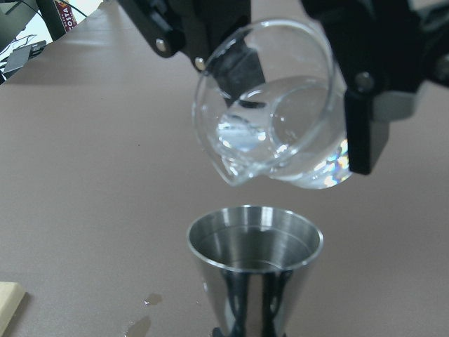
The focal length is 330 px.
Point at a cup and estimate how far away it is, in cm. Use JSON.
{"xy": [255, 252], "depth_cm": 13.1}
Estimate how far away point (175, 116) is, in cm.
51.1
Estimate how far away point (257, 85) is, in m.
0.12
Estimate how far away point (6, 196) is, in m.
0.40
